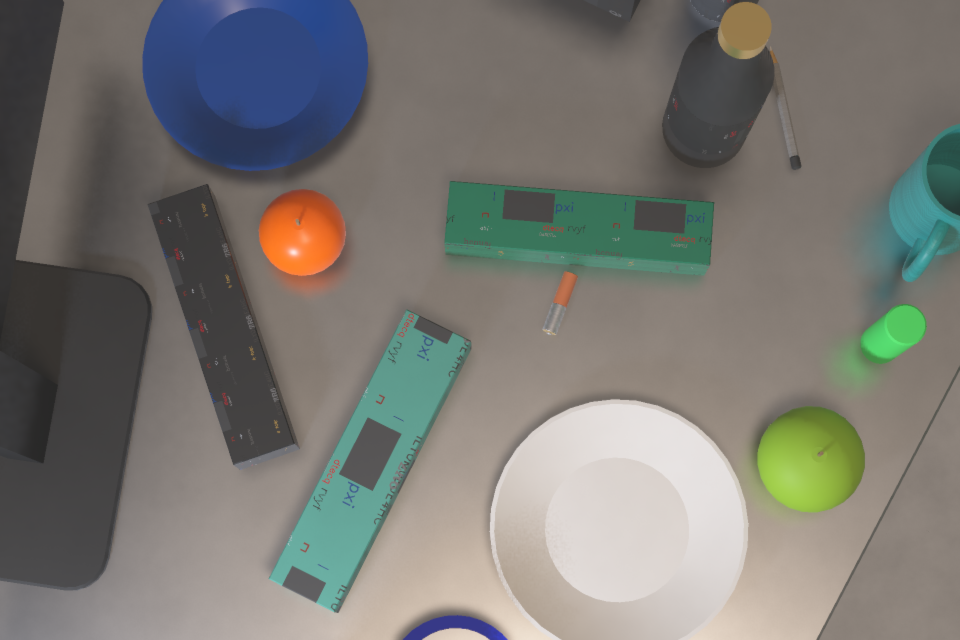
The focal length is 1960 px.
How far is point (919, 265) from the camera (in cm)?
129.2
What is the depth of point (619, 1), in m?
1.372
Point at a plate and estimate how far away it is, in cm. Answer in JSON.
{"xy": [619, 525], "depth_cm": 134.2}
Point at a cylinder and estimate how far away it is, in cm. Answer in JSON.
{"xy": [893, 333], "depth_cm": 127.8}
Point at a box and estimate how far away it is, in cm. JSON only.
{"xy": [371, 461], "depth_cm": 131.5}
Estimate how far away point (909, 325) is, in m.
1.279
